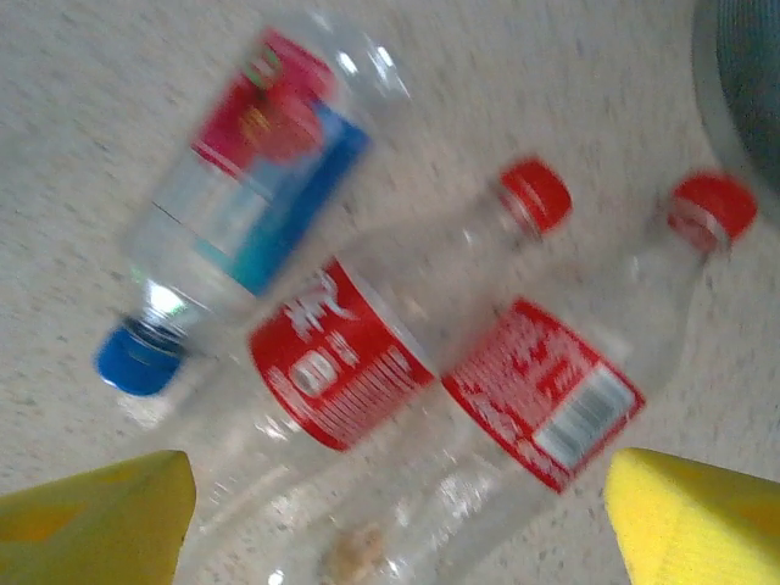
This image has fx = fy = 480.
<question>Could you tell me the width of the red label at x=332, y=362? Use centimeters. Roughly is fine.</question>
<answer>Approximately 4cm.</answer>
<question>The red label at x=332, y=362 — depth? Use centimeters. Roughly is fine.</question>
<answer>Approximately 16cm.</answer>
